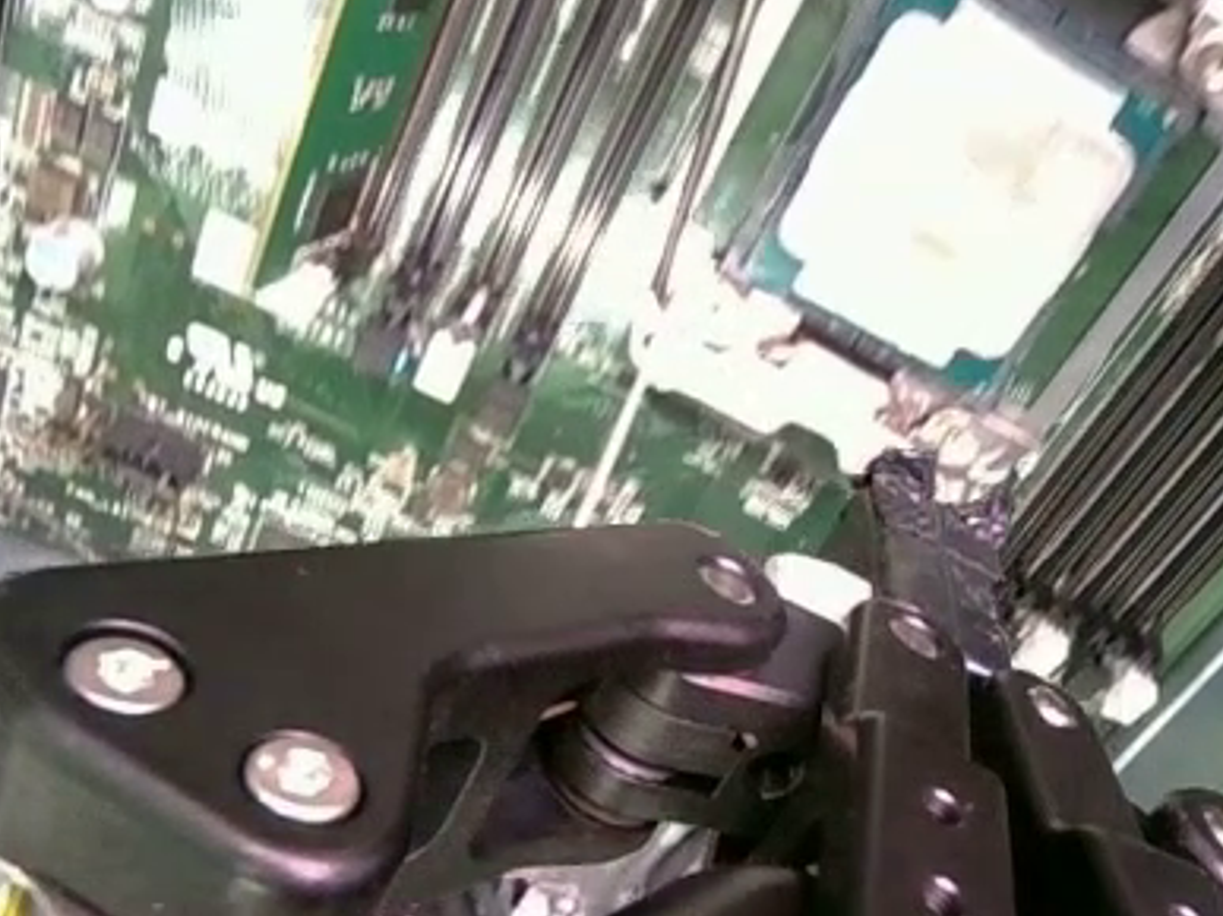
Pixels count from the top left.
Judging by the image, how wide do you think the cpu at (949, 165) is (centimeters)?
4.3
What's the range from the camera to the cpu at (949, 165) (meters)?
0.187
